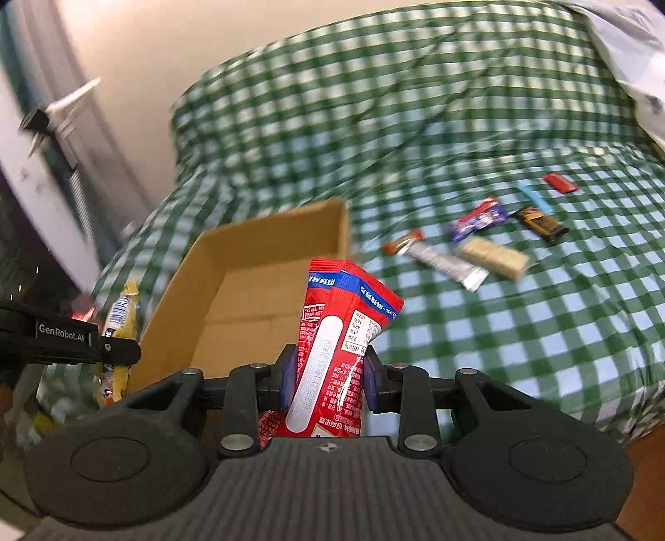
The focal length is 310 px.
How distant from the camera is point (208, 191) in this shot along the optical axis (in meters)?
0.695

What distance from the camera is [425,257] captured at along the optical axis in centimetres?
48.9

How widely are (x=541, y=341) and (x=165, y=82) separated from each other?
1.156 meters

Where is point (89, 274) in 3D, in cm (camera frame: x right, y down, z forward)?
(-95.7, -1.9, 96.9)

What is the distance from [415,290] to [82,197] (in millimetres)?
901

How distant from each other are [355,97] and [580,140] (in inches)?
24.09

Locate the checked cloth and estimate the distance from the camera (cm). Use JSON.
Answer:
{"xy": [520, 333], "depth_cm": 33.6}

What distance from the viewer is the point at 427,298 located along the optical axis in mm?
436

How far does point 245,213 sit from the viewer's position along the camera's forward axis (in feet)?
2.474

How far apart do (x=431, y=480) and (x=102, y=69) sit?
130.7 centimetres

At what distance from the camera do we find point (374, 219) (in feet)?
2.062

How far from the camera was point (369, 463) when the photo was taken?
5.2 cm

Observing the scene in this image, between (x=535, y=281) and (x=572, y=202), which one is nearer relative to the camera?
(x=535, y=281)

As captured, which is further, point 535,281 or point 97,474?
point 535,281

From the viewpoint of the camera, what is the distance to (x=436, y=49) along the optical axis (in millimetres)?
546

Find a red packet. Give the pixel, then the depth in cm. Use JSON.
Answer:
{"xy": [341, 333], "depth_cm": 13.0}

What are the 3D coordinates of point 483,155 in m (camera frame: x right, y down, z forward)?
(0.365, -0.291, 0.631)

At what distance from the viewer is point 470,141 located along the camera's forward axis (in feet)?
2.073

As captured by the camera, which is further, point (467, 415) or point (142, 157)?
point (142, 157)
